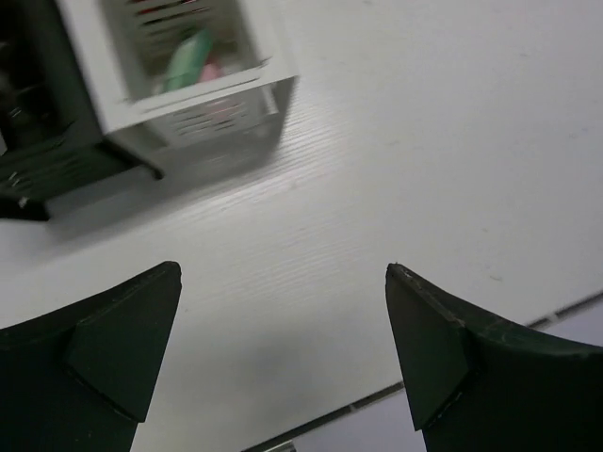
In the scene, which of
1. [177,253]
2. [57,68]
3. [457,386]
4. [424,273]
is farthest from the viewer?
[424,273]

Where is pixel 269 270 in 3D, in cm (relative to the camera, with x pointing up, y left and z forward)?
(-3.6, 2.2, 32.9)

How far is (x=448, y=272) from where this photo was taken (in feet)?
1.141

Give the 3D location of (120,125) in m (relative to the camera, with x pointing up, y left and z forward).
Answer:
(0.054, 0.091, 0.192)

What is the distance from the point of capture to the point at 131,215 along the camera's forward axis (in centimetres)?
31.6

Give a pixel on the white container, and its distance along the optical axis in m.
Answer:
[203,117], 0.241 m

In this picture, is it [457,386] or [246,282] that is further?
[246,282]

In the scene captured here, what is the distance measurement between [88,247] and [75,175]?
0.245 ft

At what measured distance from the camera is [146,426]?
31.6 centimetres

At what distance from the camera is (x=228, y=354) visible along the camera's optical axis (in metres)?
0.324

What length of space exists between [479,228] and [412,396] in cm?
28.0

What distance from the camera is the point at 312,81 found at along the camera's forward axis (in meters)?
0.335

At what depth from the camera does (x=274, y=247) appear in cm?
33.0

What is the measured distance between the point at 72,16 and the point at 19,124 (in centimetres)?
8.4

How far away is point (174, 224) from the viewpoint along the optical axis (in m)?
0.320

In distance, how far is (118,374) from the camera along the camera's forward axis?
101mm

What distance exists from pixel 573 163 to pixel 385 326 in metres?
0.249

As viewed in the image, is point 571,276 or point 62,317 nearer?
point 62,317
